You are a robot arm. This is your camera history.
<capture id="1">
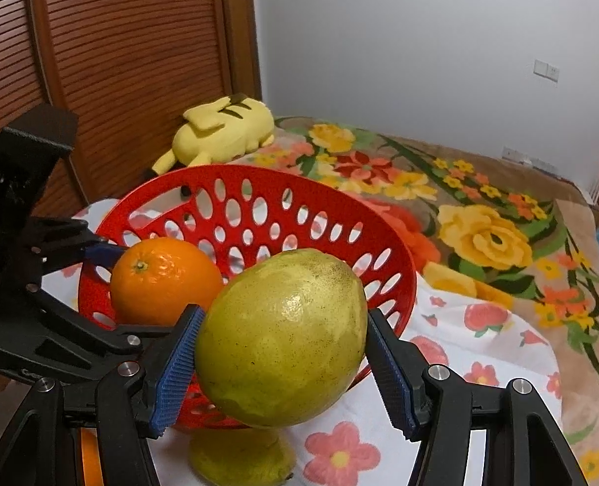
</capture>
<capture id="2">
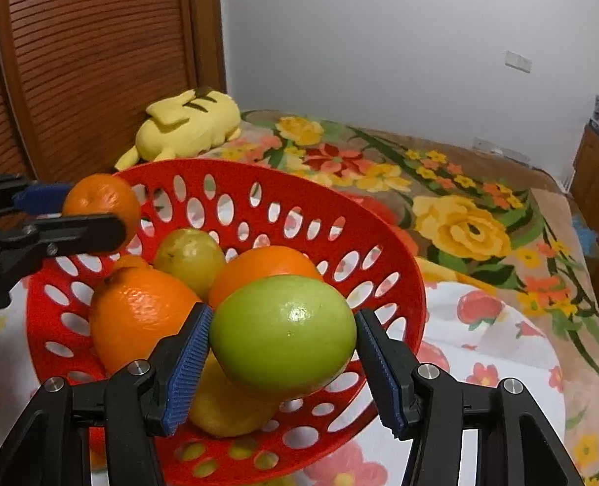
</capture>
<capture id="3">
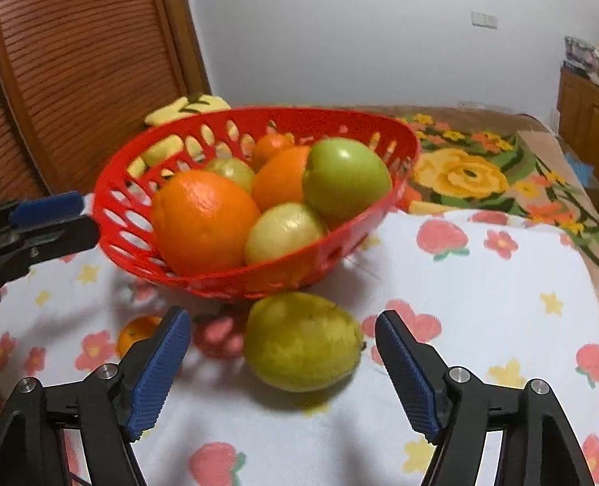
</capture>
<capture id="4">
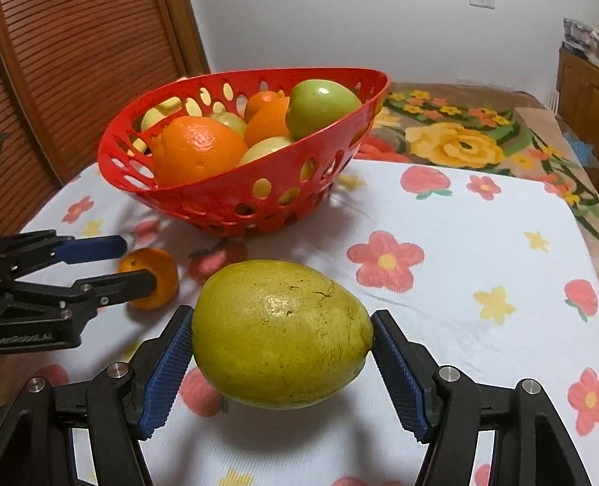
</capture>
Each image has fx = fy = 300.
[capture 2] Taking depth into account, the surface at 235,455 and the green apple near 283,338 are 7 centimeters apart.
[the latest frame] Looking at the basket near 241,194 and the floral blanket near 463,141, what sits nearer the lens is the basket.
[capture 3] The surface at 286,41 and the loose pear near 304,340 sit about 205 centimeters from each other.
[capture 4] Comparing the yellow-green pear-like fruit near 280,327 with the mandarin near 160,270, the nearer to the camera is the yellow-green pear-like fruit.
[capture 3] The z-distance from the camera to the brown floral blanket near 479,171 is 78 centimeters.
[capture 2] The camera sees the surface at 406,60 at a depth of 148 centimeters.
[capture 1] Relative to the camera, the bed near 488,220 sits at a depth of 79 centimeters.
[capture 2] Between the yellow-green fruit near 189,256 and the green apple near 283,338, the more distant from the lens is the yellow-green fruit.
